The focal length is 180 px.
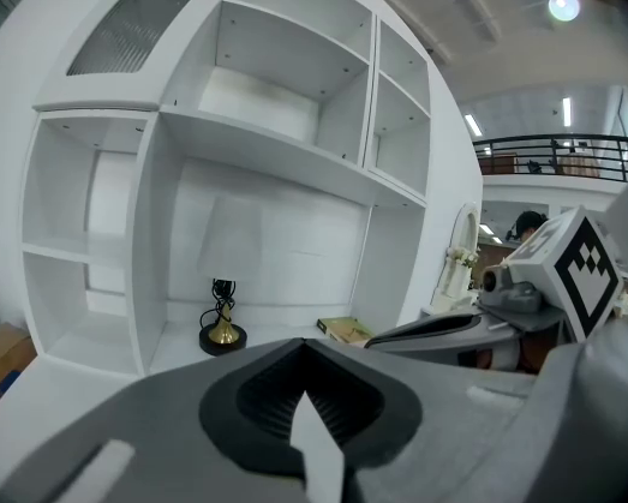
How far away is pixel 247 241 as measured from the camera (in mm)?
368

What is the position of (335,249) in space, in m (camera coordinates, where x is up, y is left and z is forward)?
(0.009, -0.082, 0.687)

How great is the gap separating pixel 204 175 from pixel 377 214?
2.006 ft

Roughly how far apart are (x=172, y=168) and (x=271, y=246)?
355 millimetres

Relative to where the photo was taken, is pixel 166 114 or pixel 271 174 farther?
pixel 271 174

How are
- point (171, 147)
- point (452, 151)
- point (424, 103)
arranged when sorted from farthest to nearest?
point (452, 151) > point (424, 103) > point (171, 147)

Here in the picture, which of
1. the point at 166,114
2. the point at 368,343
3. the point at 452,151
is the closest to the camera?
the point at 368,343

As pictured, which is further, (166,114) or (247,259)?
(247,259)

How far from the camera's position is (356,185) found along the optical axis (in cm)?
47.9

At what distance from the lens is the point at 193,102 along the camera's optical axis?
0.322 m

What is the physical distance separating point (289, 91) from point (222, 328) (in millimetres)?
755

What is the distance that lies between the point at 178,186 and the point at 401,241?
70.6cm

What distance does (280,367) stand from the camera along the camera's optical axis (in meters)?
0.081

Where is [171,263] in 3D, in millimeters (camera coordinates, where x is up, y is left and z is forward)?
(-35, 406, 429)

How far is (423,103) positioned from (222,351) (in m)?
0.999

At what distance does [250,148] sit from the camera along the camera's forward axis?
330mm

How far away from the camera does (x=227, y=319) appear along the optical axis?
0.420m

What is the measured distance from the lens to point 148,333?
0.909 ft

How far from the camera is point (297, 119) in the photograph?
516 mm

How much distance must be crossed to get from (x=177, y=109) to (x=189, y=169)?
0.250 meters

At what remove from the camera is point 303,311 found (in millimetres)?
649

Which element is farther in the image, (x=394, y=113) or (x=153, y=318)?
(x=394, y=113)

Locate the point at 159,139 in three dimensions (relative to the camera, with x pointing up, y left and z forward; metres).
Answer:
(0.194, 0.262, 0.218)
